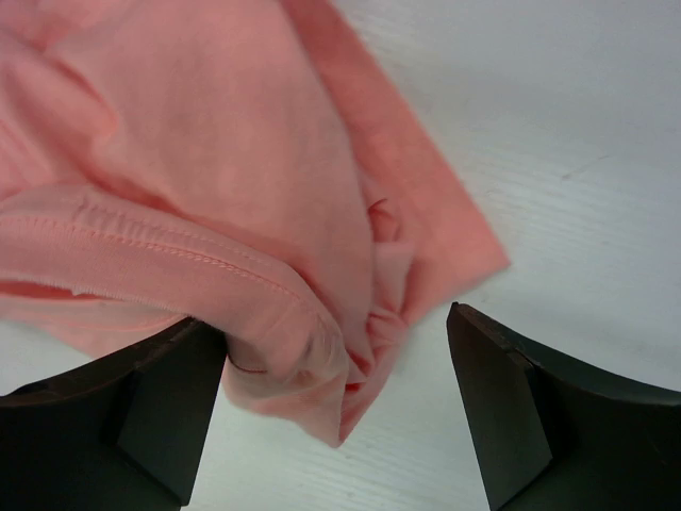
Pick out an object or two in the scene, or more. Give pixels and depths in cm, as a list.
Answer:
- t-shirt (214, 160): 13.9 cm

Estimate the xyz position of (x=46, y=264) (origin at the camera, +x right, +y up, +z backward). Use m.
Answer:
(-0.086, -0.003, -0.123)

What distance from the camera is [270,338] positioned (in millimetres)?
135

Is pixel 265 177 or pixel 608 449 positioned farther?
pixel 265 177

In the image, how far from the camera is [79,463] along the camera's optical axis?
6.6cm

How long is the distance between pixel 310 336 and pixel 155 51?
0.344 ft

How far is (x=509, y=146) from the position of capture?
19.4cm

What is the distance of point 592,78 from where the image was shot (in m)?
0.18

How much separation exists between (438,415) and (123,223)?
0.18 metres

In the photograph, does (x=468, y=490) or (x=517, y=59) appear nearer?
(x=517, y=59)

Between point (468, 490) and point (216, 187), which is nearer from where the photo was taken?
point (216, 187)

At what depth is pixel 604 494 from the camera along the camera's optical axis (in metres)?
0.06

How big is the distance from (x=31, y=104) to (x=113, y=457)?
12.1 cm

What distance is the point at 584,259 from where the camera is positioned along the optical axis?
20.0 centimetres

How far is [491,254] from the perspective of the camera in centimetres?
19.2

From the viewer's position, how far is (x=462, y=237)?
0.19 metres

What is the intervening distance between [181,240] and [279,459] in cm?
16.1

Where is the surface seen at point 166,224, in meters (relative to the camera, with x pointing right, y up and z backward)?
(-0.054, 0.009, -0.133)
